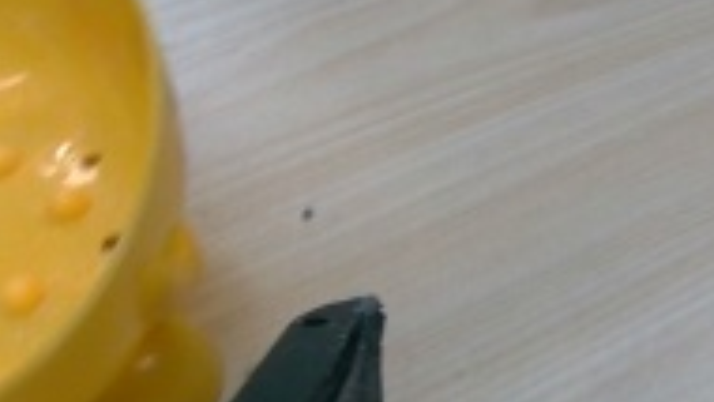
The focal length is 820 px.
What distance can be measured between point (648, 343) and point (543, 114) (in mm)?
80

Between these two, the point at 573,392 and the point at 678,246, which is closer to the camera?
the point at 573,392

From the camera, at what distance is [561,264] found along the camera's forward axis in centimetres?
18.6

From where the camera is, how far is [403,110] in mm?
230

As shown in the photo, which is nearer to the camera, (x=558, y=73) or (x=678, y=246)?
(x=678, y=246)

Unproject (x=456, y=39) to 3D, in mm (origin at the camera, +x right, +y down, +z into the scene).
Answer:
(31, -49, 253)

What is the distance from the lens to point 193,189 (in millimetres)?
213

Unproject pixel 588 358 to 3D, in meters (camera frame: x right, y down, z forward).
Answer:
(0.049, 0.033, 0.166)

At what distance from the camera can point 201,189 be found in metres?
0.21

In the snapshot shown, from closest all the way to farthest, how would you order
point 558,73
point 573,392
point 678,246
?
point 573,392
point 678,246
point 558,73

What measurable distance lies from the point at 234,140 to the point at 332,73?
0.122 ft

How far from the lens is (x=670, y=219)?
0.633 ft

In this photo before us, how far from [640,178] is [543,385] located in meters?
0.07

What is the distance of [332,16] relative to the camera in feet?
0.87

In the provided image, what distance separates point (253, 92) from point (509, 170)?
76 mm

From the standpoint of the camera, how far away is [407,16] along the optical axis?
10.35 inches

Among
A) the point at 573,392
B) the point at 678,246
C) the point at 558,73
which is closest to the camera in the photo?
the point at 573,392

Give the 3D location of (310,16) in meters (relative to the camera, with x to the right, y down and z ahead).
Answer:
(-0.012, -0.056, 0.266)

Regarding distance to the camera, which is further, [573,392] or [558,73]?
[558,73]

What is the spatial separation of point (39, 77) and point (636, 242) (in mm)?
132

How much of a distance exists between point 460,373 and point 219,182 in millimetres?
83

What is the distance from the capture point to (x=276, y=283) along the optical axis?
0.620ft

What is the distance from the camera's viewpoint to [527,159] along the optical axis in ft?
0.70
